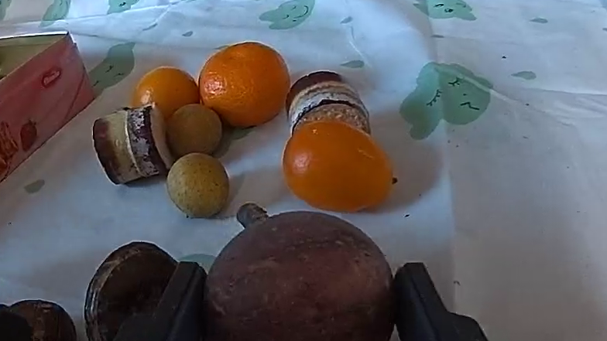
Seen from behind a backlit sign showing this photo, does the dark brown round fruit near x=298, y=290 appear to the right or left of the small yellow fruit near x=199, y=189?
Left.

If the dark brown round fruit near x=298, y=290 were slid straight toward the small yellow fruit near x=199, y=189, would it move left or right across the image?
Left.

